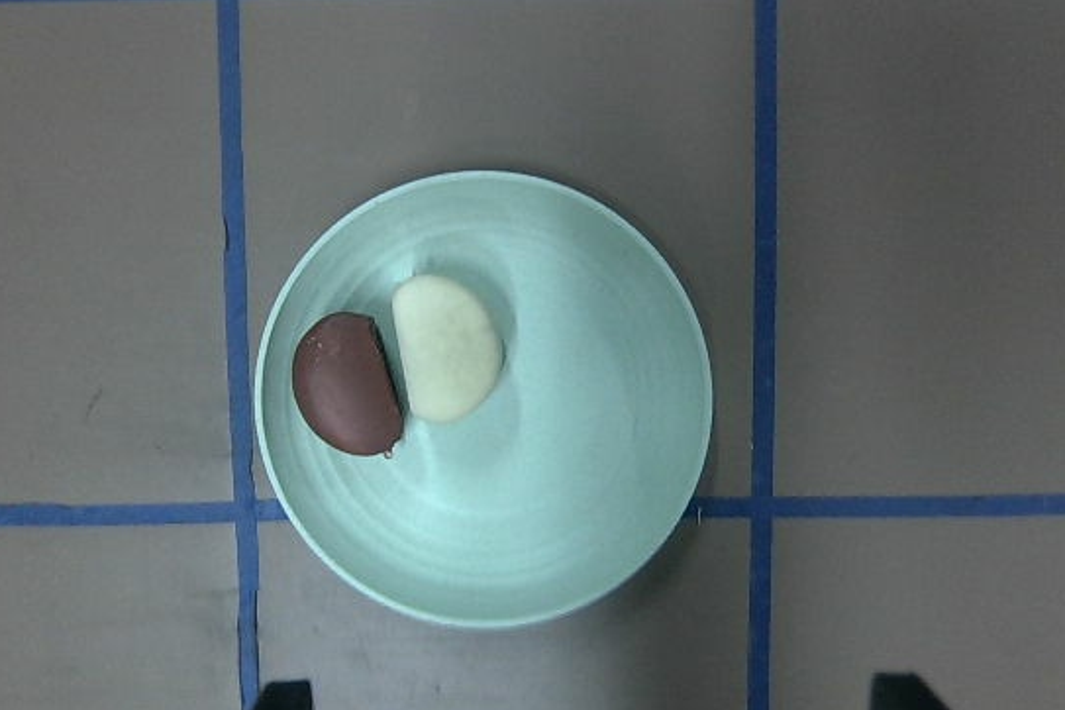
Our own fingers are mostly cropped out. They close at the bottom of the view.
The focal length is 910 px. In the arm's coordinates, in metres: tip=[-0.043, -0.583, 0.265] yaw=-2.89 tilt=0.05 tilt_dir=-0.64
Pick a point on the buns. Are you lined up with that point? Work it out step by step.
Buns: pixel (448, 350)
Where the gripper would land: (559, 459)
Offset right in the image ≈ -0.047 m
Offset up in the image ≈ 0.052 m
Image right, in the arm's axes = (cos(yaw), sin(yaw)) = (cos(-2.89), sin(-2.89)) = (-0.969, -0.249)
Image up, in the arm's axes = (-sin(yaw), cos(yaw)) = (0.249, -0.969)
Move = offset right × image right + offset up × image up = -0.047 × (-0.969, -0.249) + 0.052 × (0.249, -0.969) = (0.058, -0.039) m
Target = tip + move = (-0.043, -0.583) + (0.058, -0.039) = (0.015, -0.622) m
Distance to move = √(0.058² + (-0.039)²) = 0.070 m
Lined up (within 0.02 m)? 0.070 ≥ 0.02, so no
